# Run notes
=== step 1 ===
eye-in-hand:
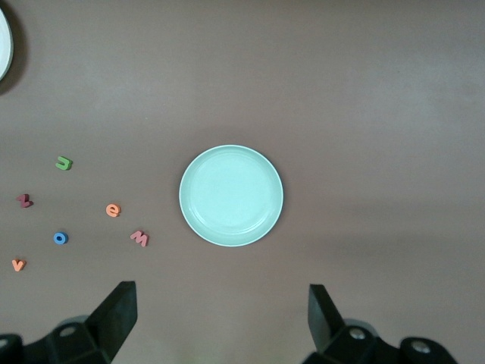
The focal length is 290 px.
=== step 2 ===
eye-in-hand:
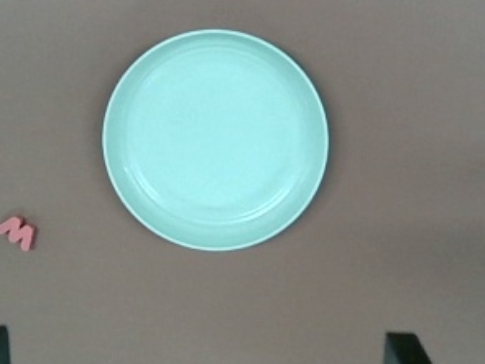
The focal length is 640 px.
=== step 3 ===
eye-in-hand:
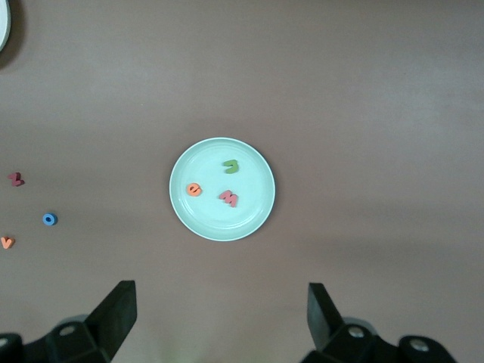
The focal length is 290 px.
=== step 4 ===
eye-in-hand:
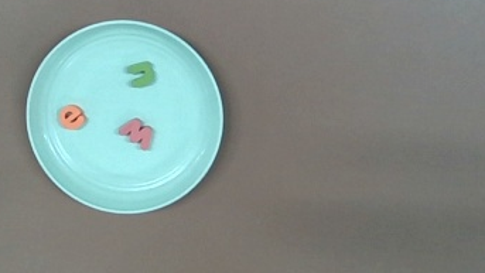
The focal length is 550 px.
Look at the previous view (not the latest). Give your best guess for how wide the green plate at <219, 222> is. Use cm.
20.0 centimeters
